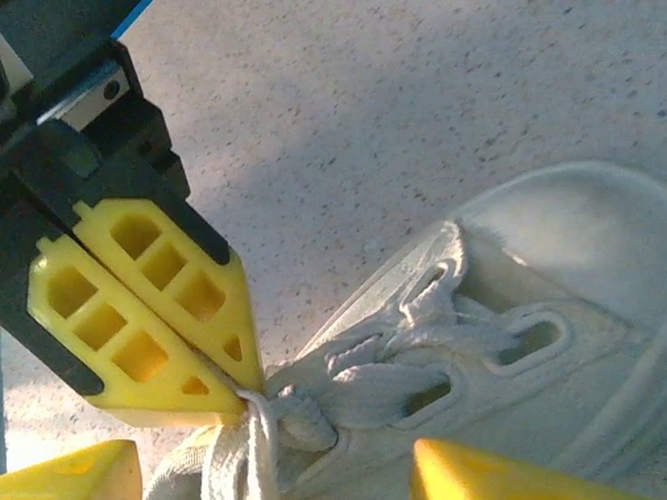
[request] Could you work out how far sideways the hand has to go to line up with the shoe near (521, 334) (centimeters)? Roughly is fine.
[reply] 7 cm right, roughly.
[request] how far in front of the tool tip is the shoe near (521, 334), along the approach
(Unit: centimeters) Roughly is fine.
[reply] About 5 cm along the axis.
